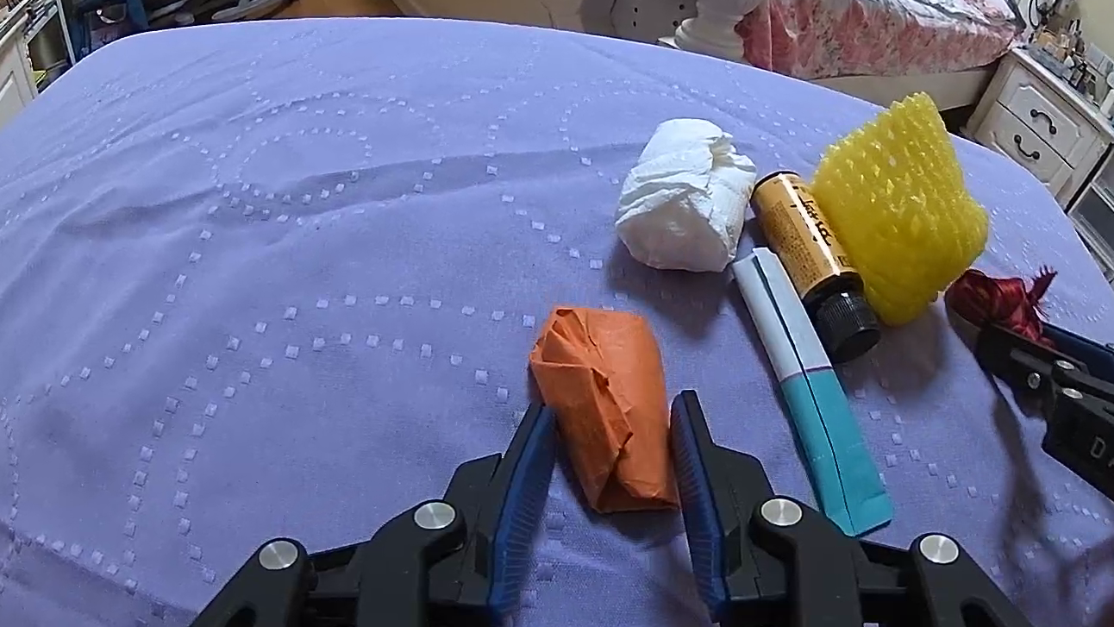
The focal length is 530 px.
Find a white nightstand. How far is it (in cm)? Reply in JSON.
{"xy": [1032, 115], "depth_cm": 138.5}
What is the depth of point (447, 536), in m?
0.072
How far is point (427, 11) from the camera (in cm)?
149.2
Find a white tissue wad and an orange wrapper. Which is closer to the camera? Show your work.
White tissue wad: at (682, 208), depth: about 15.2 cm
Orange wrapper: at (596, 364), depth: about 12.2 cm
Comparison: 12.2 < 15.2
Closer to the camera: orange wrapper
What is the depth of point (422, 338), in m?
0.140
